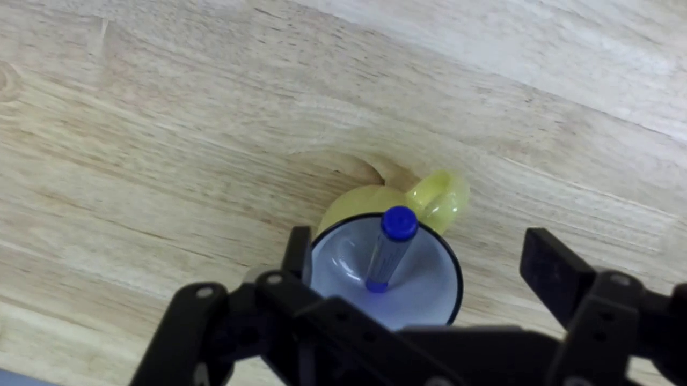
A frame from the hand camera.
### Depth of the blue marker located at (x=388, y=257) from the viewer? (in cm) A rough figure will do. Leave out the unit.
22

### Find which of pixel (x=671, y=79) and pixel (x=139, y=340) lies farther from the camera.
pixel (x=139, y=340)

### Please report the distance between the lens and pixel (x=261, y=22). (in cm) A rough figure will do. Leave out the unit.
27

### Tell me how far into the scene pixel (x=206, y=61) sits, measured from the camera. (in cm) A rough figure will do. Leave out the unit.
28

